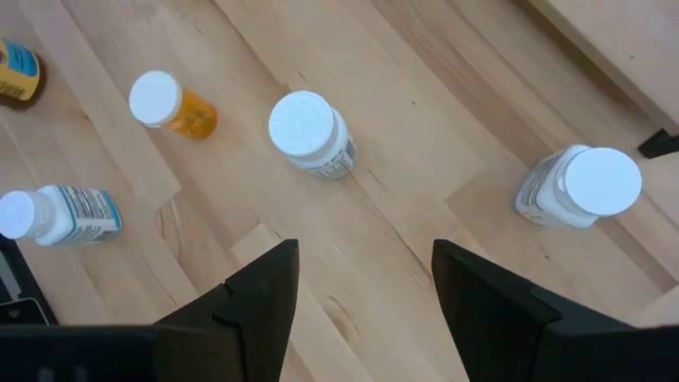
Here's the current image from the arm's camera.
Q: Determine whether the gripper is lined up with the white-capped white bottle @ (310, 134) to a tolerance of 0.02 meters.
A: no
Q: Relative to the hand, does the white cap @ (156, 88) fall on the left or right? Answer in a sentence.
A: The lateral correction needed for the white cap @ (156, 88) is to the left.
Q: How much further along its pointing direction must the tool tip go to reach the level of the white cap @ (156, 88)? Give it in m. Answer in a sentence.
A: Depth-wise, along the approach, the white cap @ (156, 88) lies in front of the fingers by 0.194 meters.
Q: Should the hand be moved left or right to match up with the orange bottle @ (166, 106)? Answer in a sentence.
A: With respect to the fingers, the orange bottle @ (166, 106) is located on the left.
Q: Given the gripper's current pointing direction, how far ahead of the fingertips is the small white-capped bottle @ (57, 215)? Give it in m. Answer in a sentence.
A: In the pointing direction, the distance still to close between the jaws and the small white-capped bottle @ (57, 215) is 0.168 meters.
Q: Based on the hand-eye camera, up or down to aim at the orange bottle @ (166, 106)? Answer in a sentence.
A: To aim directly at the orange bottle @ (166, 106), the end effector must shift, in its own camera frame, up.
